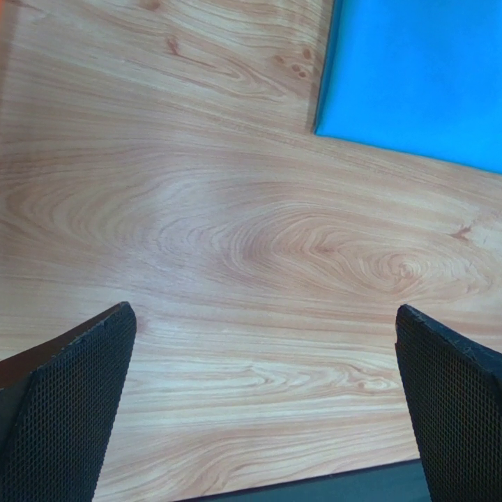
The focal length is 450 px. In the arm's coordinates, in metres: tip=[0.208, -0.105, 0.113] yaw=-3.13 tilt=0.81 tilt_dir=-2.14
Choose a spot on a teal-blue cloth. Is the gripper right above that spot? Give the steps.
Teal-blue cloth: at (441, 89)
Spot straight below the gripper: (163, 250)
Offset right in the picture ≈ 0.179 m
Offset up in the picture ≈ 0.092 m
Picture right, in the arm's axes = (cos(yaw), sin(yaw)) = (cos(-3.13), sin(-3.13)) = (-1.000, -0.012)
Picture up, in the arm's axes = (-sin(yaw), cos(yaw)) = (0.012, -1.000)
Move = offset right × picture right + offset up × picture up = 0.179 × (-1.000, -0.012) + 0.092 × (0.012, -1.000) = (-0.178, -0.094) m
Goal = tip + move = (0.208, -0.105) + (-0.178, -0.094) = (0.030, -0.199) m
Distance to move = √((-0.178)² + (-0.094)²) = 0.201 m
Lined up (within 0.02 m)? 0.201 ≥ 0.02, so no
